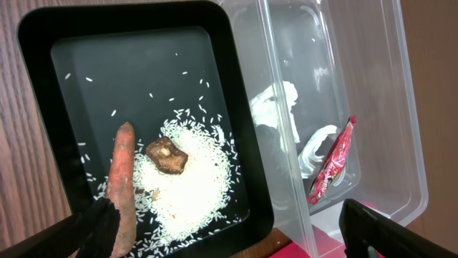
**Question:** What would the red snack wrapper measure tip to tip (mm)? Digits only.
**Answer:** 128

**Question:** Guess how far the black tray is from the lens. In mm, please. Digits only.
**Answer:** 245

